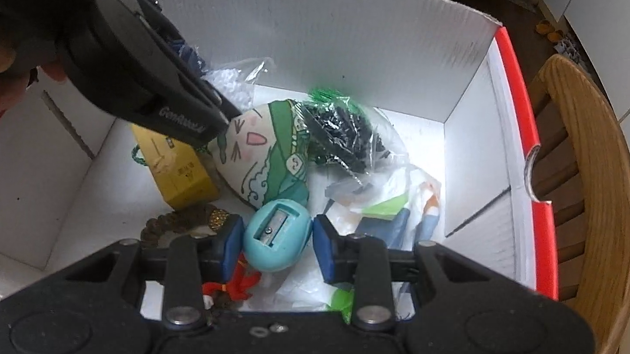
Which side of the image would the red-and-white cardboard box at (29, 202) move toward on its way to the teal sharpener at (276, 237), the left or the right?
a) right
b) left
a
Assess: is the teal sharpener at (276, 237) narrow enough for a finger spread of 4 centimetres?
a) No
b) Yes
b
